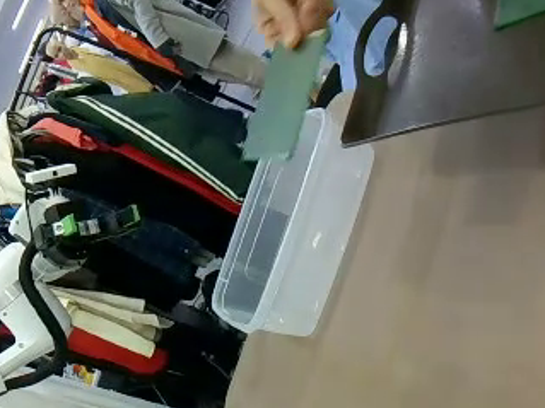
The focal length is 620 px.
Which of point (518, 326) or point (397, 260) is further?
point (397, 260)

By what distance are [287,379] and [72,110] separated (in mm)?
1348

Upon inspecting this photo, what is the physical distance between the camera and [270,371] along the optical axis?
93.1cm

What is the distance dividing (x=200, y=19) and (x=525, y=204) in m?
3.019

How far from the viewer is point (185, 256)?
2.009m

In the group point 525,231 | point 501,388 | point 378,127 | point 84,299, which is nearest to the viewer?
point 501,388

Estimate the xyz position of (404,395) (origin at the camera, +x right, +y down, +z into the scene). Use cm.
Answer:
(14.5, 19.9, 62.7)

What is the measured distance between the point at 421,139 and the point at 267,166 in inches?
10.73

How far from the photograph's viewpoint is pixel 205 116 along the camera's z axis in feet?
6.615

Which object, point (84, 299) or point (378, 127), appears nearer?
point (378, 127)

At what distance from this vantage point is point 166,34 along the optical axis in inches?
128.18

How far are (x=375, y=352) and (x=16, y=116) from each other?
64.67 inches

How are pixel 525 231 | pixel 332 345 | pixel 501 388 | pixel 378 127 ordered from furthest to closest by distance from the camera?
pixel 332 345
pixel 378 127
pixel 525 231
pixel 501 388

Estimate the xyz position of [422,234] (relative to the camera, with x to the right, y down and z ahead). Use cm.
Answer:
(17.7, 3.3, 71.1)

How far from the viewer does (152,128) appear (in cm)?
188.8

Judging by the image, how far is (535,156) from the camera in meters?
0.577

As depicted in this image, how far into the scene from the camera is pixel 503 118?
0.645 metres

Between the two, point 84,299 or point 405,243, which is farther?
point 84,299

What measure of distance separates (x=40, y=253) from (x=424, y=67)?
599mm

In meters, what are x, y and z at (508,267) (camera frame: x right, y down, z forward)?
(0.227, 0.054, 0.562)

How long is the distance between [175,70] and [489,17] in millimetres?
3043

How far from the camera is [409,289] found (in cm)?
69.8

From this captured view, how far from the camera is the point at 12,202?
1889 millimetres
